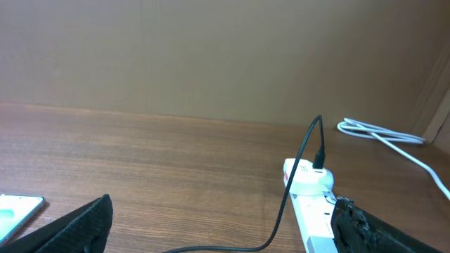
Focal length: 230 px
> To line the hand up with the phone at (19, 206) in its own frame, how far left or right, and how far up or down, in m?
left: 0.279 m and down: 0.158 m
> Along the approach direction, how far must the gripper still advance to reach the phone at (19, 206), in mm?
161 mm
